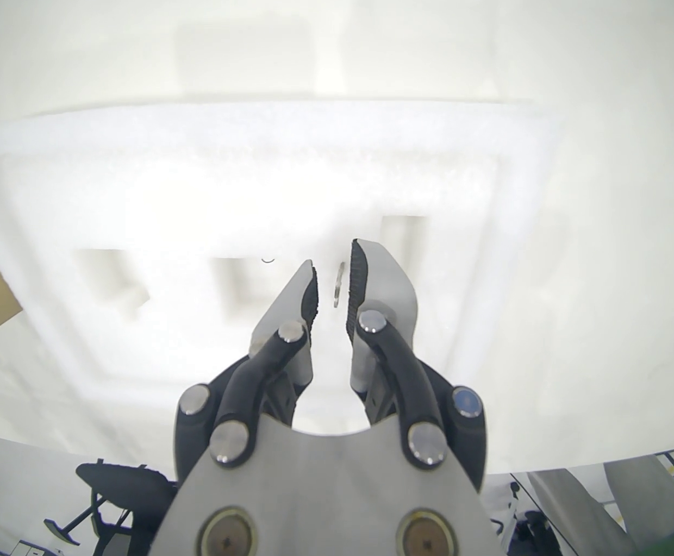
Q: How far is the white foam tray at pixel (150,153) located from the key at pixel (339,286)?
A: Approximately 11.6 cm
Q: Measure the straight-line distance from the point at (540,181) to the point at (503,183).
A: Approximately 1.5 cm
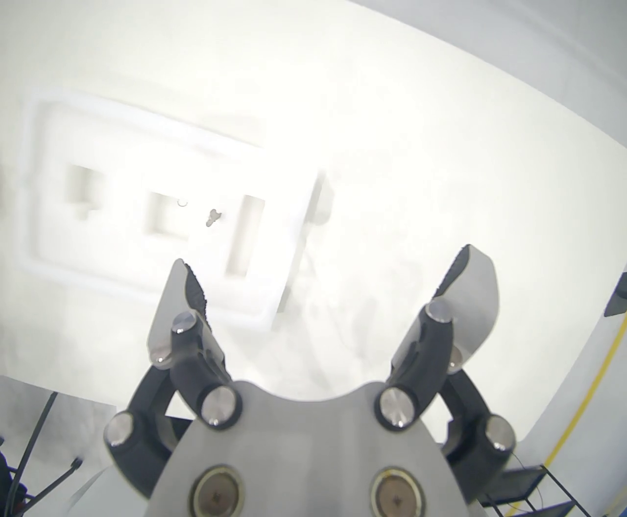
Q: How far is the point at (470,133) located from the point at (137,147)?
A: Approximately 38.7 cm
Q: Measure the straight-line distance from the point at (209,247) to the point at (79,239).
A: Approximately 14.2 cm
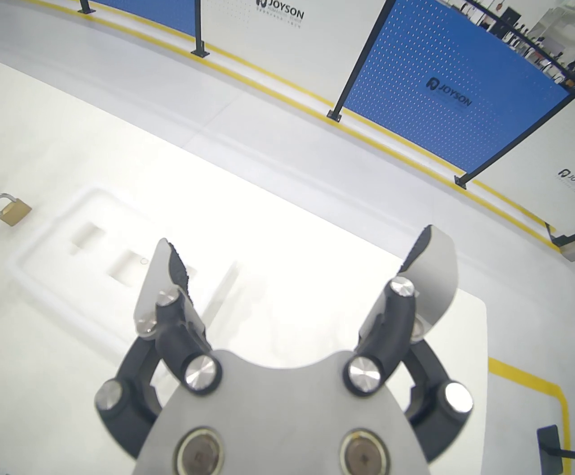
Q: How far is the point at (128,290) located from the point at (241,27)?
A: Approximately 225.1 cm
Q: Measure the straight-line distance from the point at (390,109) to the point at (337,39).
A: Approximately 68.6 cm
